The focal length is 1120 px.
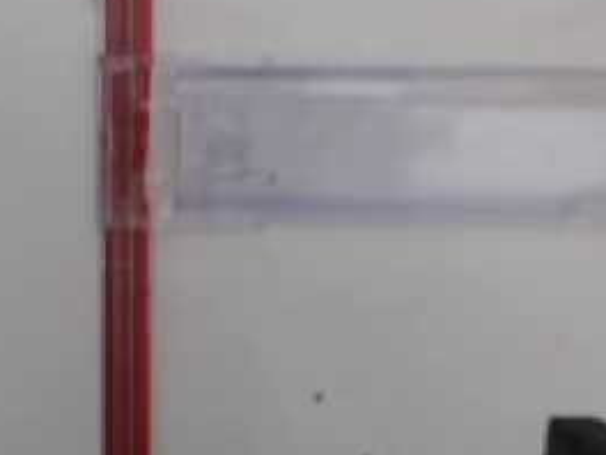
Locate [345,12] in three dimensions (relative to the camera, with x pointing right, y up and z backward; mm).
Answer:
(9, 45, -242)

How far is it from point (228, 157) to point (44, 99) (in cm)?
4.2

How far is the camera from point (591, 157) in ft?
0.82

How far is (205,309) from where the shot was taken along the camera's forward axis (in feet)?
0.84

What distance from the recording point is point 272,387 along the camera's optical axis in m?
0.26

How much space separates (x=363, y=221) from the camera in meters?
0.25

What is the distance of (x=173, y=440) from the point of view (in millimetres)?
263

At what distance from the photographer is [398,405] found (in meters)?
0.26

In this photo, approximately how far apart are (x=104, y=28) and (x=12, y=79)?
0.076ft

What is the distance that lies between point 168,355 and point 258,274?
0.093ft

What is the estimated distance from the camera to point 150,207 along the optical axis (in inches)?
9.84

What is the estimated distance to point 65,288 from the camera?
254mm

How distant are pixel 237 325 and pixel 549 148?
0.257 feet

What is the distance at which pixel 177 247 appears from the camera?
0.828 feet

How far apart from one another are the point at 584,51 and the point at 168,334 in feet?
0.36

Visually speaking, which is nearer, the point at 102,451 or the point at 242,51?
the point at 242,51

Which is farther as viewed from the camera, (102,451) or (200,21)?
(102,451)

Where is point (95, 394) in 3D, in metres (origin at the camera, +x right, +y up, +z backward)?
(-0.049, -0.039, -0.260)

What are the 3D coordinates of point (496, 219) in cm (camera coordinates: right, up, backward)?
(4.2, 0.2, -25.4)

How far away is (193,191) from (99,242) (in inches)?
0.96
